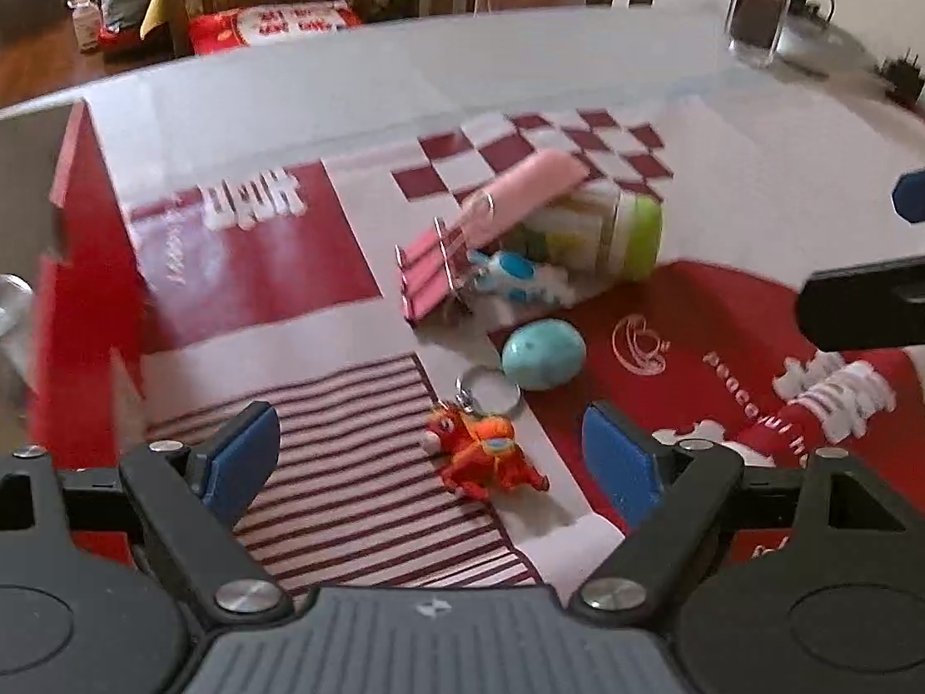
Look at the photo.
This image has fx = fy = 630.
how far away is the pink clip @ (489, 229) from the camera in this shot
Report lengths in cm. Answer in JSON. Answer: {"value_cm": 30.7}
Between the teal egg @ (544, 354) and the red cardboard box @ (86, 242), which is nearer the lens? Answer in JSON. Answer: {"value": "red cardboard box"}
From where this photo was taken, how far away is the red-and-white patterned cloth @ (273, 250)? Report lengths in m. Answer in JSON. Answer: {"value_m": 0.338}
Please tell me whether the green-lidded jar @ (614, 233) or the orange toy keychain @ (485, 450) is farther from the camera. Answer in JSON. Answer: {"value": "green-lidded jar"}
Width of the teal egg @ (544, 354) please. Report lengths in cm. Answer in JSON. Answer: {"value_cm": 4.0}
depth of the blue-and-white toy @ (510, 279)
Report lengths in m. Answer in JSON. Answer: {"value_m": 0.296}
